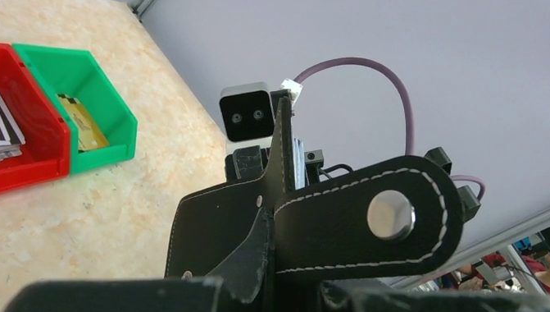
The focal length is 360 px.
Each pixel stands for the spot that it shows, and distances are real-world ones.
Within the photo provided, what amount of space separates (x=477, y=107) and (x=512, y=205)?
24.9 cm

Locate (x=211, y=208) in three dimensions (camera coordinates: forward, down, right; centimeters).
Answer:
(18.4, 2.7, -3.2)

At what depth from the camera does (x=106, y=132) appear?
0.601 m

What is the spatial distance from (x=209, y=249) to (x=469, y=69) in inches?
30.66

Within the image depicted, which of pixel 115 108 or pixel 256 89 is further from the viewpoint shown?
pixel 115 108

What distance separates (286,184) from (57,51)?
0.540m

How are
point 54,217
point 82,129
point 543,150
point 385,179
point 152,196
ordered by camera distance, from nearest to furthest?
point 385,179, point 54,217, point 82,129, point 152,196, point 543,150

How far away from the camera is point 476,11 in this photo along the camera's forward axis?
730 mm

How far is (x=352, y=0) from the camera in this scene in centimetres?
81.2

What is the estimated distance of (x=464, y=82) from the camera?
76.9 cm

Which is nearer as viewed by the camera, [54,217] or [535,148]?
[54,217]

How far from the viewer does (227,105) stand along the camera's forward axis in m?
0.291

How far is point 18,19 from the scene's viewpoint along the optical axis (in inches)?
24.71

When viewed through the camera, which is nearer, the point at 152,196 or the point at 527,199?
the point at 152,196

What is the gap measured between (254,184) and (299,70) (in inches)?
29.90

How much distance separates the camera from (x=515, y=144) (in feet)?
2.495

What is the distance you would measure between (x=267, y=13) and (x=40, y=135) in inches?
23.52

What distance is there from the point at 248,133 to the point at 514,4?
27.99 inches

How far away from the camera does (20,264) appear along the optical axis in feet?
1.353

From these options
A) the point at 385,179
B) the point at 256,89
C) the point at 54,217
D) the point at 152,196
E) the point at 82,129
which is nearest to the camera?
the point at 385,179

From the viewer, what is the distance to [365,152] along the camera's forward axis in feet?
2.900

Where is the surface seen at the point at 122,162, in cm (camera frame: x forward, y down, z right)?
(61.6, 1.1, -25.9)

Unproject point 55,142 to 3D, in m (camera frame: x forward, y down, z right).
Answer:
(0.473, -0.017, -0.285)
